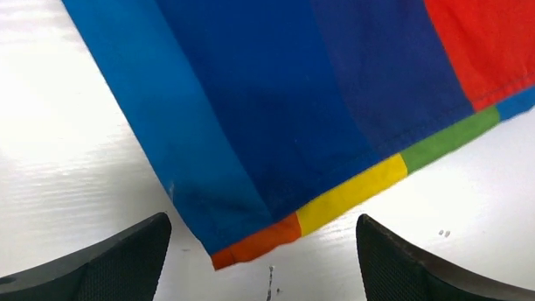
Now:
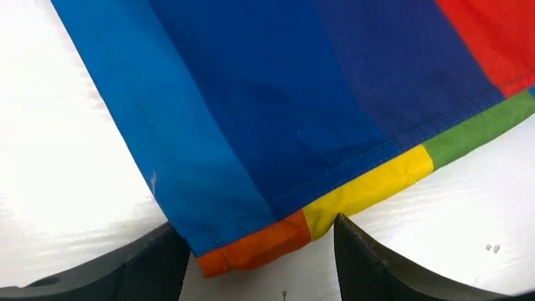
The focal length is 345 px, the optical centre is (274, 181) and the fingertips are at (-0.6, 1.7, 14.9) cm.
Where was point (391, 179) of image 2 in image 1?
[370, 184]
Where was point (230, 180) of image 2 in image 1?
[236, 187]
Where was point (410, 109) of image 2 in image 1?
[393, 120]
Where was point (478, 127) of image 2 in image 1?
[448, 138]
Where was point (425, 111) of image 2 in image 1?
[405, 122]
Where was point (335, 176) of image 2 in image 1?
[324, 182]
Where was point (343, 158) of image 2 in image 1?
[332, 166]
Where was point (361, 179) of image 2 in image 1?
[346, 185]
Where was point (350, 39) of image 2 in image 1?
[343, 48]
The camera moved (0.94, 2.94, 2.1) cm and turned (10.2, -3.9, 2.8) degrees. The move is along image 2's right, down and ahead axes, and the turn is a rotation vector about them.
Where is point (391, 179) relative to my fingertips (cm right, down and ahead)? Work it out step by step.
Match in image 1: (370, 184)
Lens distortion: small
Corrected for the turn = (370, 184) rotated by (-10.2, 3.9, -2.8) degrees = (399, 241)
Shift in y = 241 - 179 = 62 px
Pixels from centre = 241 - 181 = 60 px
Depth = (focal length × move down - pixels from centre × move ahead) / shift = (345 × 2.94 - 60 × 2.1) / 62 = (1014.3 - 126) / 62 = 888.3 / 62 = 14.3 cm
Right of the camera = (x - centre x) × depth / focal length = (391 - 274) × 14.3 / 345 = 4.8 cm
Down from the camera = (y - centre y) × depth / focal length = (179 - 181) × 14.3 / 345 = -0.1 cm
Offset = (right, down, depth) - fingertips = (4.8, -0.1, 14.3) - (-0.6, 1.7, 14.9) = (5.4, -1.8, -0.6) cm
Between the fingers? no
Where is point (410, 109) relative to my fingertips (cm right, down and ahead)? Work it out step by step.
Match in image 1: (393, 120)
Lens distortion: small
Corrected for the turn = (393, 120) rotated by (-10.2, 3.9, -2.8) degrees = (416, 175)
Shift in y = 175 - 109 = 66 px
Pixels from centre = 175 - 181 = -6 px
Depth = (focal length × move down - pixels from centre × move ahead) / shift = (345 × 2.94 - (-6) × 2.1) / 66 = (1014.3 - (-12.6)) / 66 = 1026.9 / 66 = 15.6 cm
Right of the camera = (x - centre x) × depth / focal length = (410 - 274) × 15.6 / 345 = 6.1 cm
Down from the camera = (y - centre y) × depth / focal length = (109 - 181) × 15.6 / 345 = -3.3 cm
Offset = (right, down, depth) - fingertips = (6.1, -3.3, 15.6) - (-0.6, 1.7, 14.9) = (6.7, -5.0, 0.7) cm
Between the fingers? no
